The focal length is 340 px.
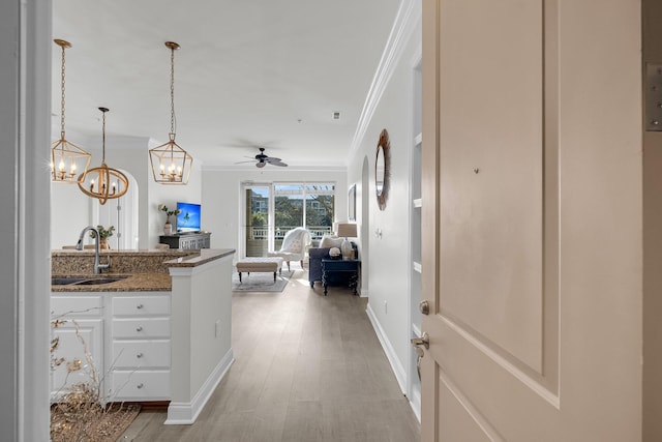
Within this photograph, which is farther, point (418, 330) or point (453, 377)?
point (418, 330)

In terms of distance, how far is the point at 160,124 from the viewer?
515 centimetres

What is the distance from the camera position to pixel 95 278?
2.42 metres

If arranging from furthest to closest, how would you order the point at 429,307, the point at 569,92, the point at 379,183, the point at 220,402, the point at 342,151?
the point at 342,151
the point at 379,183
the point at 220,402
the point at 429,307
the point at 569,92

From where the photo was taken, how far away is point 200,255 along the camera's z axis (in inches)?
98.9

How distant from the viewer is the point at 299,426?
1.96 m

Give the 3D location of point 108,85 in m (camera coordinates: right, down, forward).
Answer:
(-2.40, -1.46, 3.62)

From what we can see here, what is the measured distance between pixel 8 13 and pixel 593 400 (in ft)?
3.61

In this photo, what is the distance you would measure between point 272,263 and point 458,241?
17.7 feet

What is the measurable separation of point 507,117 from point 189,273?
188cm

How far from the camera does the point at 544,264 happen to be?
577mm

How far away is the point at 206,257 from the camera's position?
2.33m

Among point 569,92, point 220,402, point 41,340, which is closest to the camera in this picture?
point 569,92

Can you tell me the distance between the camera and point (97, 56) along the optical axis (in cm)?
296

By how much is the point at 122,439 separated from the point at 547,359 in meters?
1.84

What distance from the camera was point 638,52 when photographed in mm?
410

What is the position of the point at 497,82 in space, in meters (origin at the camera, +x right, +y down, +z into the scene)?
(0.35, -0.29, 0.71)

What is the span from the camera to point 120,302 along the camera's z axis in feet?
6.79

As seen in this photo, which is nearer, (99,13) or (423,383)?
(423,383)

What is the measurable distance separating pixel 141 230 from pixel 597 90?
267 inches

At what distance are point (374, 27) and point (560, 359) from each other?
258 centimetres

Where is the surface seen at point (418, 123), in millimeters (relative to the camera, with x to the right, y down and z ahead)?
(589, -656, 2271)

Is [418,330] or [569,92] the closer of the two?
[569,92]
